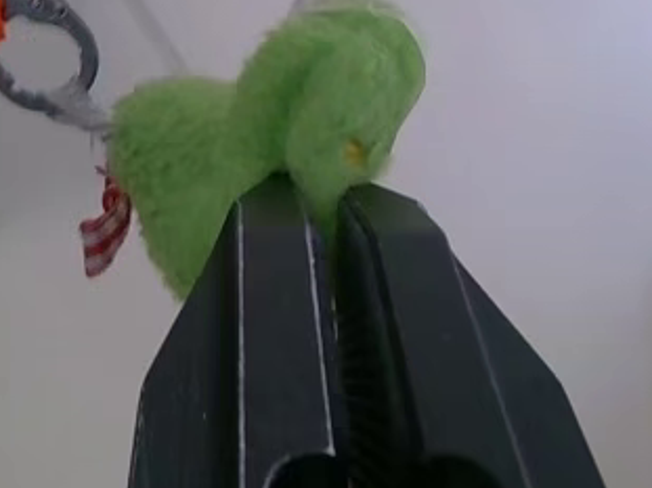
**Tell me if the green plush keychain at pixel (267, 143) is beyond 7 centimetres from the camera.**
yes

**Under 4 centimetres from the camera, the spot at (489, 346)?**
no

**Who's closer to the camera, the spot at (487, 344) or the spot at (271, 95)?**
The spot at (487, 344).

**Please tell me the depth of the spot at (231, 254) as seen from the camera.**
I'd say 7.5 centimetres.

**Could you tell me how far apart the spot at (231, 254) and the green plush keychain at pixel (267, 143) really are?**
I'd say 2.7 centimetres.

